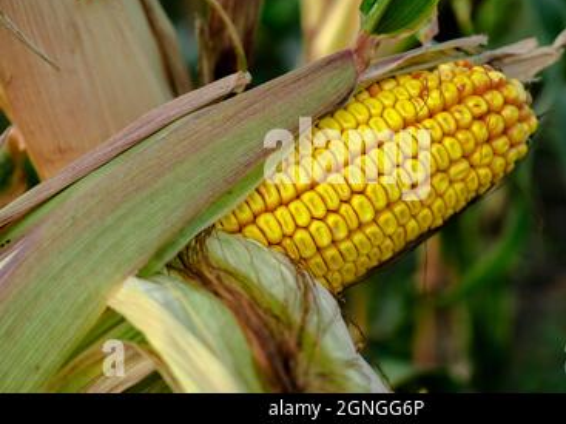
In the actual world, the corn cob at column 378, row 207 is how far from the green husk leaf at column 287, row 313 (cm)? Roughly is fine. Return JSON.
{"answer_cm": 7}
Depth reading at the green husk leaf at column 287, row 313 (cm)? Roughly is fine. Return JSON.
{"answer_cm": 56}
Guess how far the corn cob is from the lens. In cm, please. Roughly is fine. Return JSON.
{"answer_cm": 61}
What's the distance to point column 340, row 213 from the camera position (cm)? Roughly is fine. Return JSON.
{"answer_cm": 60}
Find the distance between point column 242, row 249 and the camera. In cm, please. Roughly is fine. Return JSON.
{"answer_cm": 58}
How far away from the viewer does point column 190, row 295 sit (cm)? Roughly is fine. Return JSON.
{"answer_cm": 56}
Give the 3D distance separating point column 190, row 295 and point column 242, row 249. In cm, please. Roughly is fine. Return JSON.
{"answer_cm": 3}
